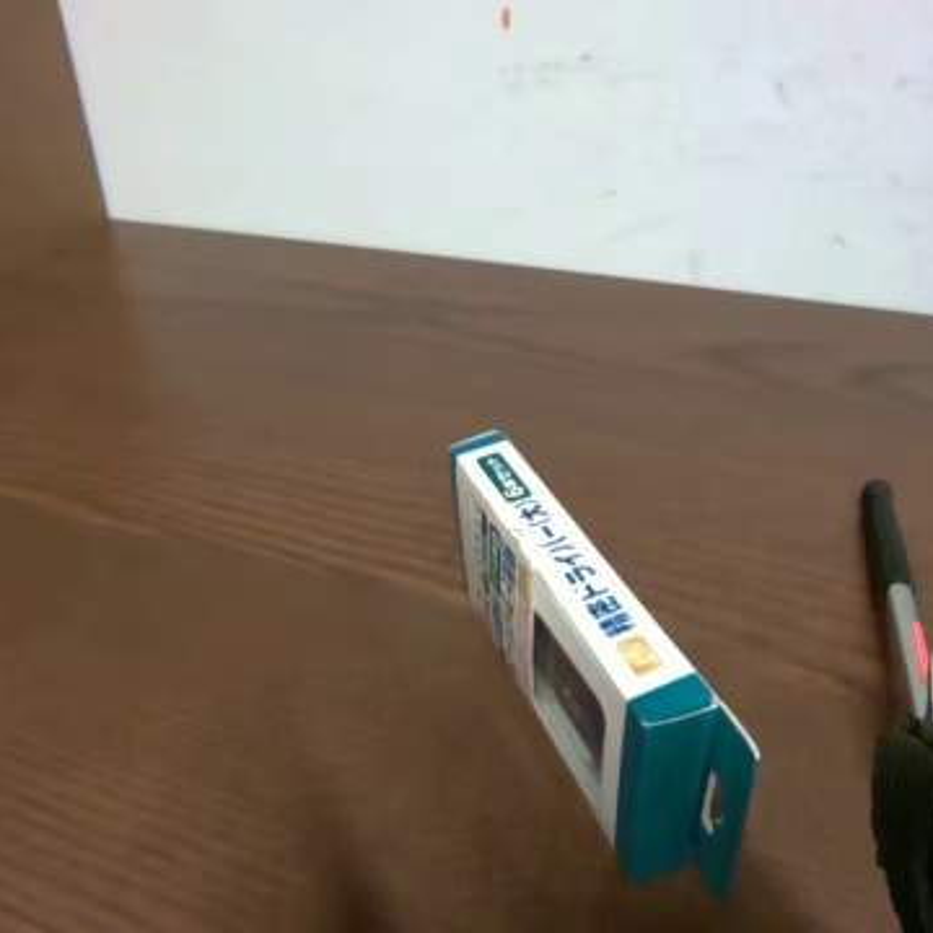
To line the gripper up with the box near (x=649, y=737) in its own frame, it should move 4.8 centimeters to the right and 7.8 centimeters down.
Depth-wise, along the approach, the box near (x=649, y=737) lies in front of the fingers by 8.5 centimeters.
